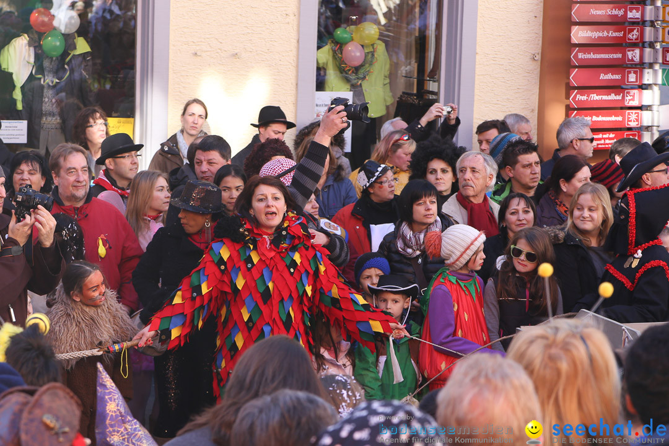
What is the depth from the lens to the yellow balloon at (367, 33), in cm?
1496.1
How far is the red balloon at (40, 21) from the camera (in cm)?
1361.3
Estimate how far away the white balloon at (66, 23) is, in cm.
1378.9
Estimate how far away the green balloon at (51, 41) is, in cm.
1371.1
